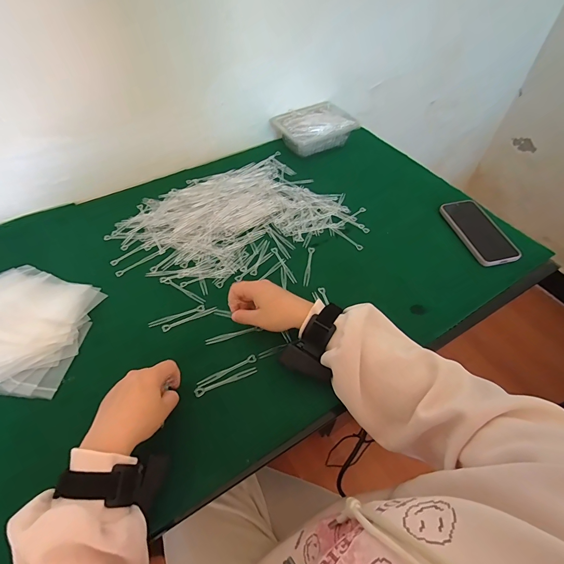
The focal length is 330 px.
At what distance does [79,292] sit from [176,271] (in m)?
0.153

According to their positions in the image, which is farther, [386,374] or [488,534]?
[386,374]

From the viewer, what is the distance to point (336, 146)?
794 millimetres

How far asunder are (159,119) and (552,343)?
4.984 feet

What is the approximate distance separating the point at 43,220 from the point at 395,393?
69.7 centimetres

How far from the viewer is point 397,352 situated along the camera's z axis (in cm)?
42.0

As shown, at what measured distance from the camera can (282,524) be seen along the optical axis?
539 mm

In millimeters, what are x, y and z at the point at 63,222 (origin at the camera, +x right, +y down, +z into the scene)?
(-424, -117, 644)

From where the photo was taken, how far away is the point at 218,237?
24.02 inches

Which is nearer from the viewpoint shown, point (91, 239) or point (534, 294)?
point (91, 239)

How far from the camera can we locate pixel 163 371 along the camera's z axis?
0.414 meters

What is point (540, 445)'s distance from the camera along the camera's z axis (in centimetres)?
27.2

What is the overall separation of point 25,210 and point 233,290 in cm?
46.6

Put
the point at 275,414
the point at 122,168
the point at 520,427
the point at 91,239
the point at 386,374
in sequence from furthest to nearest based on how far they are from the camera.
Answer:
the point at 122,168 → the point at 91,239 → the point at 275,414 → the point at 386,374 → the point at 520,427

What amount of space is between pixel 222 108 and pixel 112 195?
0.298 meters

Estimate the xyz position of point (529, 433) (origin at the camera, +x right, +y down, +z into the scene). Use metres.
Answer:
(0.221, 0.135, 0.295)

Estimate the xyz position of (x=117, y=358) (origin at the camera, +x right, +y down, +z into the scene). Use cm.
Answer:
(-23.7, 11.0, 47.8)

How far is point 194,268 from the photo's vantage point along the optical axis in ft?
1.877

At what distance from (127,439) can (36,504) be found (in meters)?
0.084

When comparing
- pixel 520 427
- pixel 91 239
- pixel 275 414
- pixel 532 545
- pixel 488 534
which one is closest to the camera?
pixel 532 545

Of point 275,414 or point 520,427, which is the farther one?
point 275,414

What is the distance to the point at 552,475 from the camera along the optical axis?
0.237 m

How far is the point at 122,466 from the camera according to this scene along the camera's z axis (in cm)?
31.9
